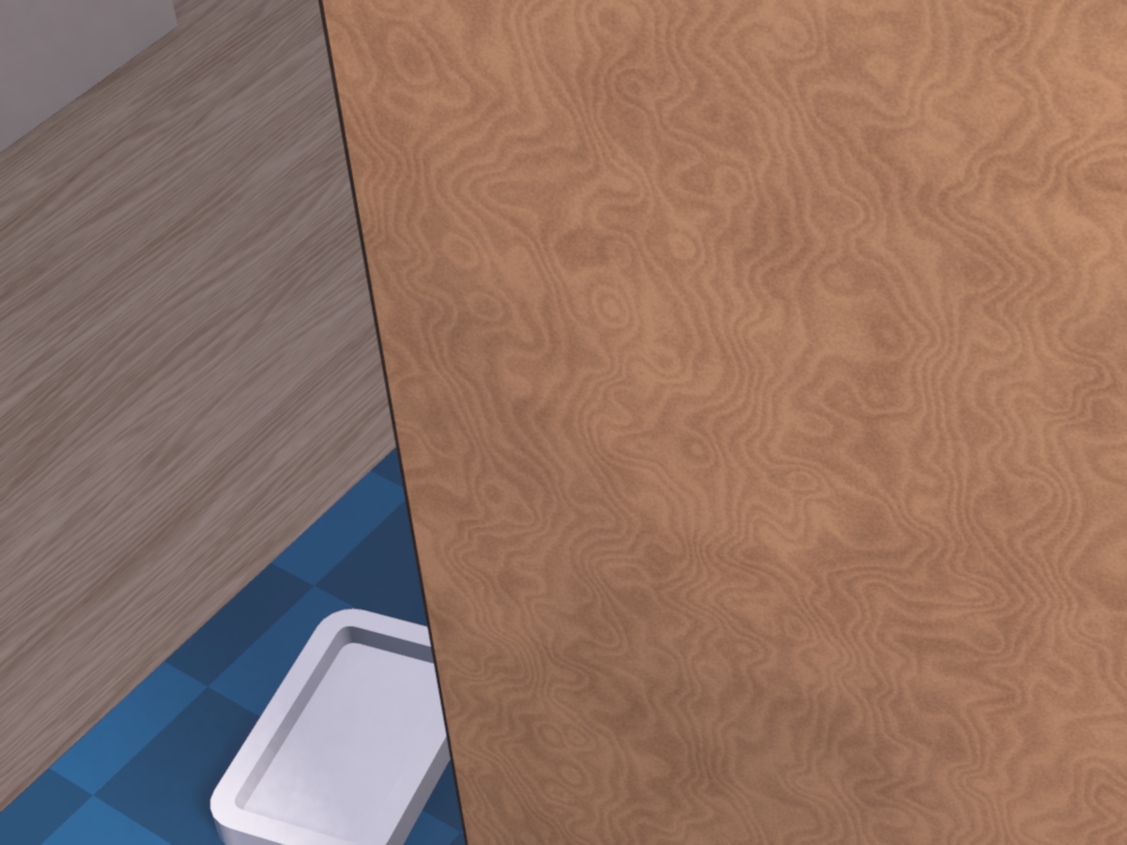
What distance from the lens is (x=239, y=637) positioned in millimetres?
854

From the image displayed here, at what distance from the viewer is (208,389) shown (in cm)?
193.8

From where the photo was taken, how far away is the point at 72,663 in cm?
172.9

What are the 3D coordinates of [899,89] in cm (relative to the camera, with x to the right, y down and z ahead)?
(5.4, -5.4, 38.2)

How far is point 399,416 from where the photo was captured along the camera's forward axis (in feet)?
1.619

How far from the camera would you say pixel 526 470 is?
48.7 centimetres

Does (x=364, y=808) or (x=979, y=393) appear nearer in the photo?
(x=979, y=393)

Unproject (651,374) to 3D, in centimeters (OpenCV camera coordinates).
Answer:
(1.7, -0.9, 45.2)

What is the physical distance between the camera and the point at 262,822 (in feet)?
2.547

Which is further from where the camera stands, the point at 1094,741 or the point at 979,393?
the point at 1094,741

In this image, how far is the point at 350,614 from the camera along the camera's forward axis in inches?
33.11

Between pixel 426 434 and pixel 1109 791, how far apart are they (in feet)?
0.515

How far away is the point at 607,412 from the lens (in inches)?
18.30

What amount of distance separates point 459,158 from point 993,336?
4.05 inches

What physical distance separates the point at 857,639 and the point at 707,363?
72mm

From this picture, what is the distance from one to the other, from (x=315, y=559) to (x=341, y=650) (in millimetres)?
50

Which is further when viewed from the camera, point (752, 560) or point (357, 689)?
point (357, 689)
